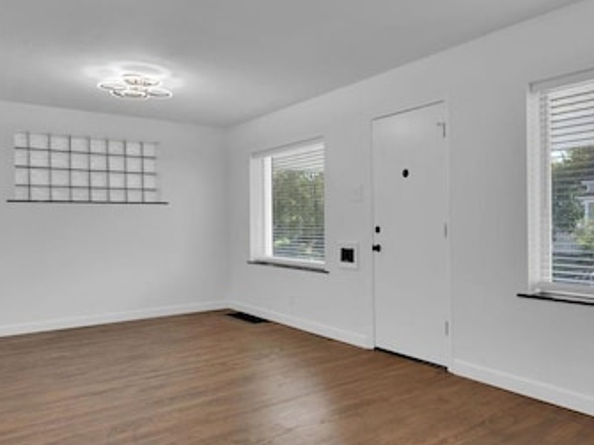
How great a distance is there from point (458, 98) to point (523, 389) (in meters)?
2.04

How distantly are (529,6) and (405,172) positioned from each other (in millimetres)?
1605

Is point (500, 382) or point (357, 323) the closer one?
point (500, 382)

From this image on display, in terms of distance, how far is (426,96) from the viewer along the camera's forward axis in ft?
12.9

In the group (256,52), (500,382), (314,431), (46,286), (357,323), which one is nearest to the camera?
(314,431)

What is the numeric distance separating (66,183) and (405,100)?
380 centimetres

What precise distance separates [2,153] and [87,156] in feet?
2.55

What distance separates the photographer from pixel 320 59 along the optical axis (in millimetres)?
3999

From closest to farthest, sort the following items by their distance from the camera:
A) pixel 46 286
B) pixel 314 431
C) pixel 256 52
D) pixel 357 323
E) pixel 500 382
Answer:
1. pixel 314 431
2. pixel 500 382
3. pixel 256 52
4. pixel 357 323
5. pixel 46 286

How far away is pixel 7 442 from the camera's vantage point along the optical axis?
2.88m

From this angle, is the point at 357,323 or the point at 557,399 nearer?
the point at 557,399

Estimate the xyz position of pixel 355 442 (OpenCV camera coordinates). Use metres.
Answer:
(0.31, 1.13, 2.60)

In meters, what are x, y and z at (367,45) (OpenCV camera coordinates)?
(0.52, -1.26, 3.67)

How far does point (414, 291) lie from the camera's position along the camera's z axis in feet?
13.4

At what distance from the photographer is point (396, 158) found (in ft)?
14.0

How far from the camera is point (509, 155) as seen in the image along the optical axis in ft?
10.6

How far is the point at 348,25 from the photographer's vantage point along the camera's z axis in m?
3.32

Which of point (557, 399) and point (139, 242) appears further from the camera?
point (139, 242)

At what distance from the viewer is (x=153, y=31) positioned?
350 centimetres

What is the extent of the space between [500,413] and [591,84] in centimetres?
201

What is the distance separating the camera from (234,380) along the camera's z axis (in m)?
3.75

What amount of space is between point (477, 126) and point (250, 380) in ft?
7.89

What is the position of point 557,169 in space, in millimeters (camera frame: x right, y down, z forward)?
(1649, -335, 3079)
